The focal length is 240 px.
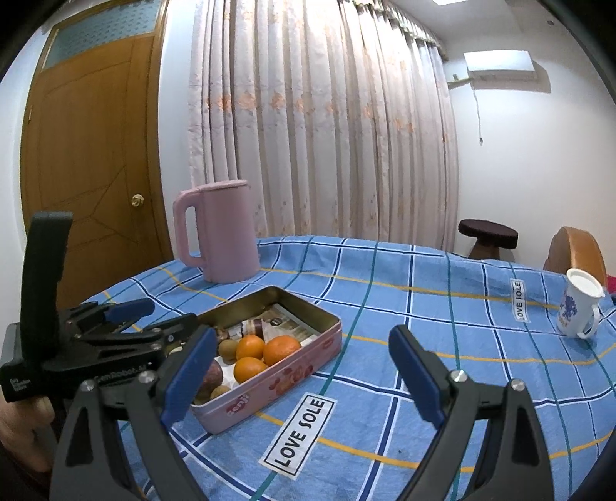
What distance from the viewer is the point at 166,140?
0.87m

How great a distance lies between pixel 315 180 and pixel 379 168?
19.76 inches

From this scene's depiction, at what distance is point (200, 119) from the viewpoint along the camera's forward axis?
82.4 centimetres

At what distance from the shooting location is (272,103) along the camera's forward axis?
98.9 cm

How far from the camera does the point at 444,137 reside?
175.9 centimetres

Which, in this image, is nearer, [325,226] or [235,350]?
[235,350]

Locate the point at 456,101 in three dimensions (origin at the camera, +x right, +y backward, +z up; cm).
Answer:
(169.0, -167.0, 175.2)

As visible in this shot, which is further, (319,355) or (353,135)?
(353,135)

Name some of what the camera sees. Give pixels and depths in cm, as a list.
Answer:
- pink jug [227,231]: 46.6 cm

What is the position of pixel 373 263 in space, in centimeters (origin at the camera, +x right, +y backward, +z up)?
(14.5, -45.7, 0.0)

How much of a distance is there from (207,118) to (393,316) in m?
1.05

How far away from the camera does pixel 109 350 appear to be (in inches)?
3.86

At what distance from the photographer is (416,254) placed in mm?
427

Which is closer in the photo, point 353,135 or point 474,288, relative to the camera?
point 474,288

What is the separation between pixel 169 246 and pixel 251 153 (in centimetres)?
60.6

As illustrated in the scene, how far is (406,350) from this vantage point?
91mm

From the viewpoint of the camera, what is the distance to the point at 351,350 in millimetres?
281

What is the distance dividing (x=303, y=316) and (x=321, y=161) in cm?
114.2
